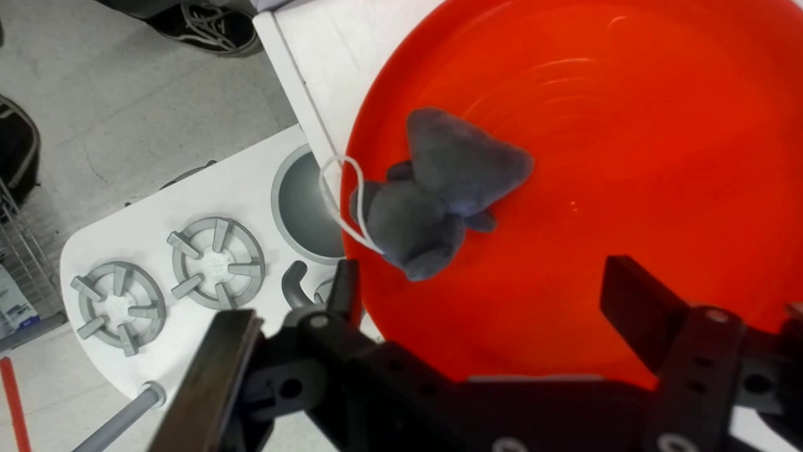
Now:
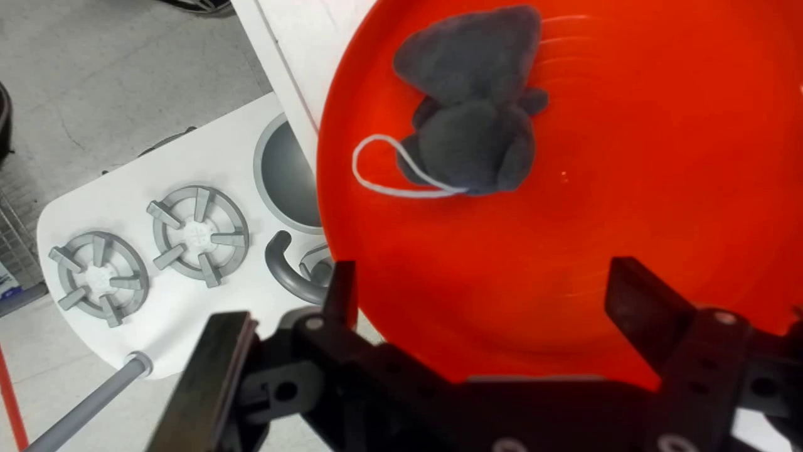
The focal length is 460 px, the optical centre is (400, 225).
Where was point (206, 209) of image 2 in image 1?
[224, 240]
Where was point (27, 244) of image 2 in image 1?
[47, 274]
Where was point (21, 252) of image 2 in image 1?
[41, 281]
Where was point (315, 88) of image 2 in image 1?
[338, 123]
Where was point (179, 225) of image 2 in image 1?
[198, 255]
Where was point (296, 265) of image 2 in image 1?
[311, 294]
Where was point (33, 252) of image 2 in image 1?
[53, 282]
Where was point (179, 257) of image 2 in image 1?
[197, 287]
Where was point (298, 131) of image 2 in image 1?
[321, 160]
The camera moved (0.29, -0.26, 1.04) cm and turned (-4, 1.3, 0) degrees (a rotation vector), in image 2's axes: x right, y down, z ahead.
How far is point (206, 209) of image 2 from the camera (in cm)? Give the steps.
Match in image 1: (224, 240)
Lens distortion: small
Corrected for the turn = (224, 240) rotated by (4, -1.3, 0) degrees = (212, 208)
Disparity in x = 212 - 206 = 6 px, too small to triangulate
Depth by eye ≈ 59.9 cm
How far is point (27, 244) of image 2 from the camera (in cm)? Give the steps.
Match in image 1: (47, 274)
Lens distortion: small
Corrected for the turn = (47, 274) rotated by (4, -1.3, 0) degrees = (32, 242)
Disparity in x = 32 - 27 = 5 px, too small to triangulate
Depth by eye ≈ 106.3 cm
